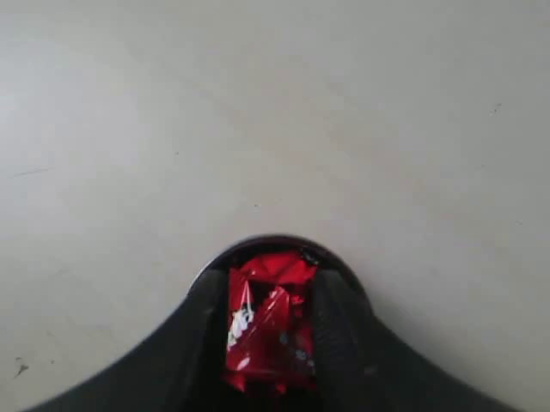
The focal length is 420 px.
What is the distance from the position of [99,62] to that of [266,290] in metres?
0.173

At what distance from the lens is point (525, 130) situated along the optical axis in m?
0.237

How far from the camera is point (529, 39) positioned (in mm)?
249

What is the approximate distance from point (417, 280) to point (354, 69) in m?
0.121

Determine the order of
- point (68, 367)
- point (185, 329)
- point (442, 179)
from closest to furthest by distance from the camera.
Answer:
1. point (185, 329)
2. point (68, 367)
3. point (442, 179)

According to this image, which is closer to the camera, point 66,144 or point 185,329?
point 185,329

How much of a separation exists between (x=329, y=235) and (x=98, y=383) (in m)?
0.167

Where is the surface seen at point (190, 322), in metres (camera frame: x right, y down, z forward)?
(-0.017, 0.027, 0.087)

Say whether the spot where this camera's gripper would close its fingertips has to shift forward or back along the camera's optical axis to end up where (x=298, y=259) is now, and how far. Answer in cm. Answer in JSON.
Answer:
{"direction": "forward", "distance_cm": 3.2}

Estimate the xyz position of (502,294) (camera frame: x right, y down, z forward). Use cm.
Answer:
(11.7, 5.5, 21.9)

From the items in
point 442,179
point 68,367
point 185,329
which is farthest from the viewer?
point 442,179

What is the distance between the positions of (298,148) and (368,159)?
3.9cm

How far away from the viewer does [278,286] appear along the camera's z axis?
0.473 ft

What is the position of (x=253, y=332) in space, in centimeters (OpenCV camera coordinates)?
(-0.7, 4.7, 13.7)

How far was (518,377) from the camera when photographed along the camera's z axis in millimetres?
211

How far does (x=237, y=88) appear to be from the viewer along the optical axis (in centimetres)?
23.9

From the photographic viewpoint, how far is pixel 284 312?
0.139 meters

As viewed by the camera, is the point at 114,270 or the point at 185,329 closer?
the point at 185,329

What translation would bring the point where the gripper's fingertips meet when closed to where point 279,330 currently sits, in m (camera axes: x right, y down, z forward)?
(0.002, 0.014, 0.017)

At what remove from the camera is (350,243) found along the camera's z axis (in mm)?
223

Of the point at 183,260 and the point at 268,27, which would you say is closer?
the point at 183,260

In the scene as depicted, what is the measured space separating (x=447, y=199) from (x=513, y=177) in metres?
0.039

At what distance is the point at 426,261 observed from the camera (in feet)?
0.727

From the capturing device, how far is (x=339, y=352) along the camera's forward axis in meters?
0.086

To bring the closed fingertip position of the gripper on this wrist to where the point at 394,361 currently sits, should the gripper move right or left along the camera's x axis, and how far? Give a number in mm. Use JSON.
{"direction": "right", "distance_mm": 21}

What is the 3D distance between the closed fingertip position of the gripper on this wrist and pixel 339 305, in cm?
3.1
